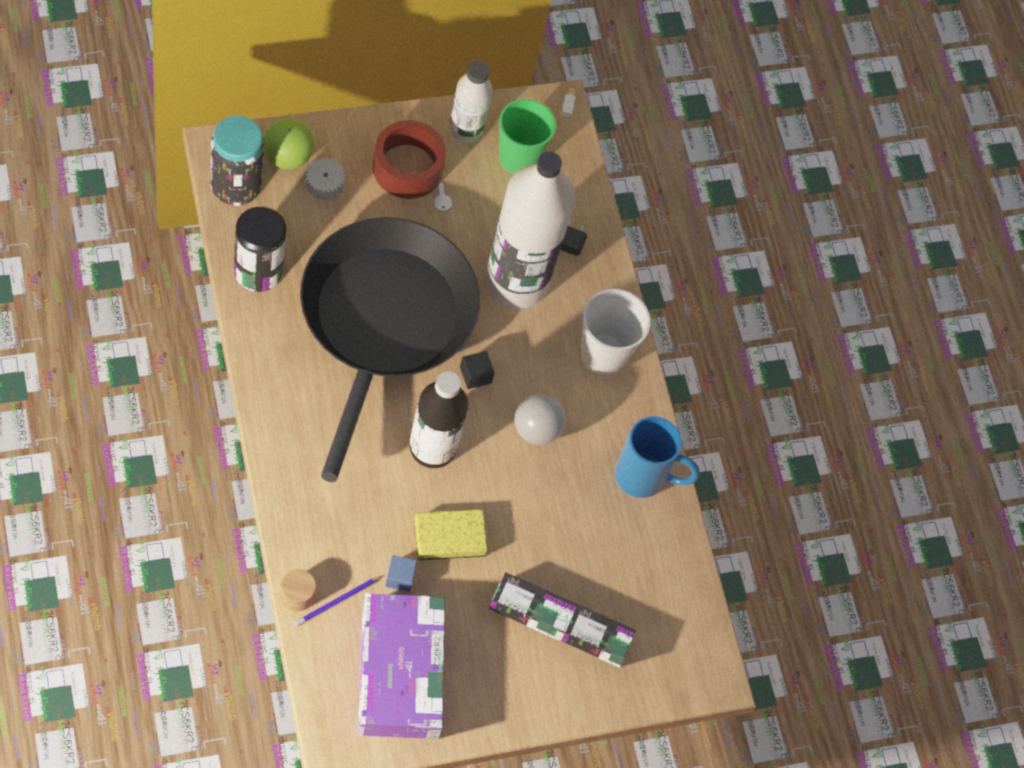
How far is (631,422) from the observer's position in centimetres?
301.6

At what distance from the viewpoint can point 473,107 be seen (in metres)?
3.090

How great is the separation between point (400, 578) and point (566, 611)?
213 mm

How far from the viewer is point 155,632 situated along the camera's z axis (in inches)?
135.81

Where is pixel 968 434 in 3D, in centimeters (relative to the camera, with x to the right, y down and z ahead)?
(76.4, 8.5, 378.1)

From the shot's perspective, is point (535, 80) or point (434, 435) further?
point (535, 80)

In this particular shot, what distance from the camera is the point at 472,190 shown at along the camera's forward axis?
123.61 inches

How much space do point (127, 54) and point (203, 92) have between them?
53.7 cm

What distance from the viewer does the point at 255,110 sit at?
3485mm

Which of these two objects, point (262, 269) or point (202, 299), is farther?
point (202, 299)

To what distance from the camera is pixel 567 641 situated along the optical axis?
286.0 centimetres

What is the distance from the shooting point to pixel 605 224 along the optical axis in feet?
10.314

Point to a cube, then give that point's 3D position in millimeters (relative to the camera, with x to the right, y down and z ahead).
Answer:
[400, 573], at (-140, 239, 2845)

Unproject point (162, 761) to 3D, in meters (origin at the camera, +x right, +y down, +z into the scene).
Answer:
(-0.521, 0.562, 3.365)

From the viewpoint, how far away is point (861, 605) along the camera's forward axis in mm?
3621

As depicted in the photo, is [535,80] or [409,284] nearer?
[409,284]

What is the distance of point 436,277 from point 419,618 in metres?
0.511

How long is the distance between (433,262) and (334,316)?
6.25 inches
